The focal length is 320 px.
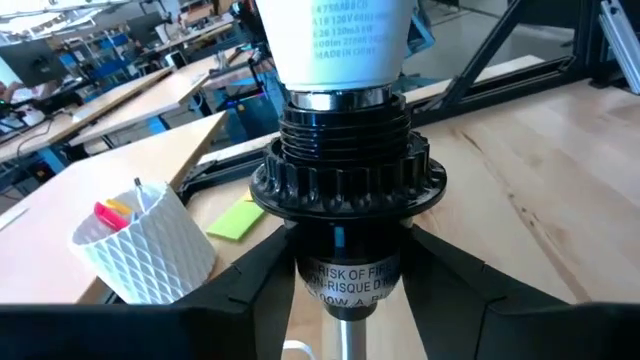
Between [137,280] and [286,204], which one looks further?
[137,280]

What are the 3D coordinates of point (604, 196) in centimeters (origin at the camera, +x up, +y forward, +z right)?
(-1.4, 31.9, 28.2)

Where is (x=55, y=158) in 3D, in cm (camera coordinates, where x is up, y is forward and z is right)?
(17.3, 226.2, -188.3)

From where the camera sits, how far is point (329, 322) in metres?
0.303

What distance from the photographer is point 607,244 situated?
0.277m

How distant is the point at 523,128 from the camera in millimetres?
459

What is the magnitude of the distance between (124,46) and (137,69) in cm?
40.5

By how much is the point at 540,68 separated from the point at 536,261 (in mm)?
412

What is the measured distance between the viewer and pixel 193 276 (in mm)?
389

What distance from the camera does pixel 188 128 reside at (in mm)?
1162

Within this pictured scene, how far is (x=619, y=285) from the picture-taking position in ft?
0.811

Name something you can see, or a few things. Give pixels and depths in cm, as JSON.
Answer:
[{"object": "black socket", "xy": [345, 190], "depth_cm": 7.9}]

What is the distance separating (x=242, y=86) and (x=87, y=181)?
1.427m

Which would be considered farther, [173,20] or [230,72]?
[173,20]

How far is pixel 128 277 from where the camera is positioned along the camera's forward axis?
35.0cm

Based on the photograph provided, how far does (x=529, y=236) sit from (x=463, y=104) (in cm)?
29.7

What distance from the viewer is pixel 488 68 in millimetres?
651

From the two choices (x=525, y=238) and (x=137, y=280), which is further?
(x=137, y=280)
